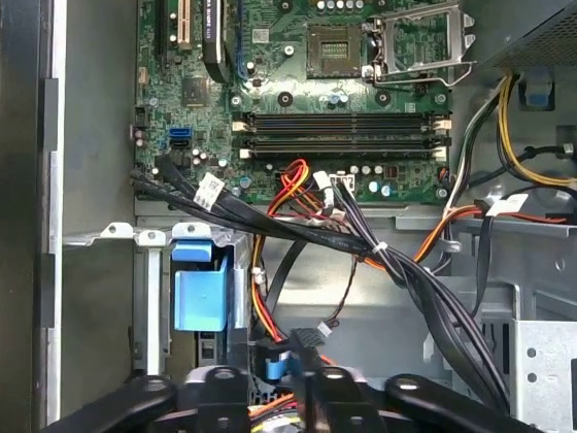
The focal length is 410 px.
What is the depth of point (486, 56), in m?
0.269
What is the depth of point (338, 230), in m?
0.273
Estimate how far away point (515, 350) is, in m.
0.166
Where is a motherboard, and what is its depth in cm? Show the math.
Pixel: (286, 48)
Opposite edges: (137, 71), (450, 71)
Span in the image = 450 - 137 = 313 px
True span: about 23.9 cm
Depth = focal length * true span / span in the image = 410 * 23.9 / 313 = 31.3 cm
